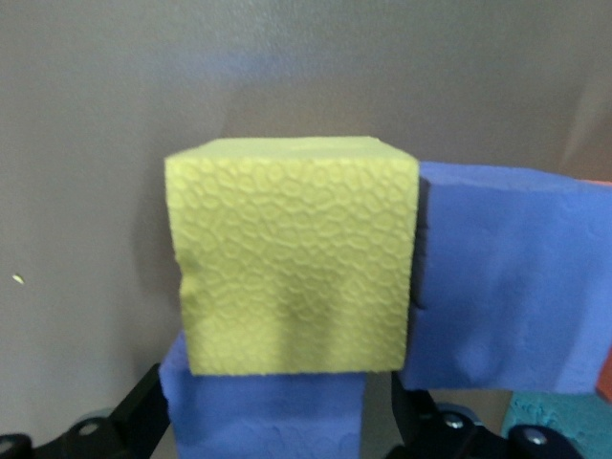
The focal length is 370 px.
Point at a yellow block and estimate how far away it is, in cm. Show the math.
Position in the image: (292, 253)
Edge pixels: (175, 257), (412, 254)
Size in pixels = sqrt((412 - 175)^2 + (257 - 254)^2) = 237 px
True size ≈ 5.7 cm
Distance = focal length * true size / size in pixels = 370 * 5.7 / 237 = 8.9 cm
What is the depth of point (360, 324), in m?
0.10
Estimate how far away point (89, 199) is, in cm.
14.7
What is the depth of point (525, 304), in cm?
9.8
